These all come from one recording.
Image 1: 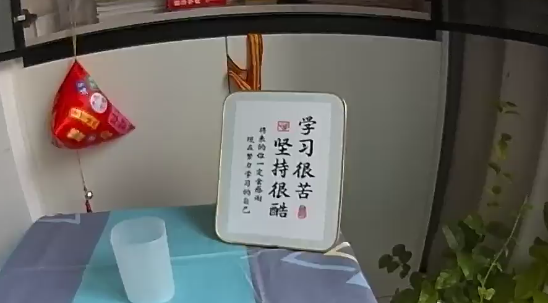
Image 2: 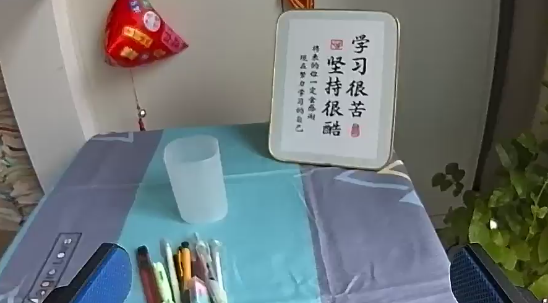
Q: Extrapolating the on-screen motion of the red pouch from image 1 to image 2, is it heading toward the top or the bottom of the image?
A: The top
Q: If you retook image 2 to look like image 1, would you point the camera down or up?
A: Up
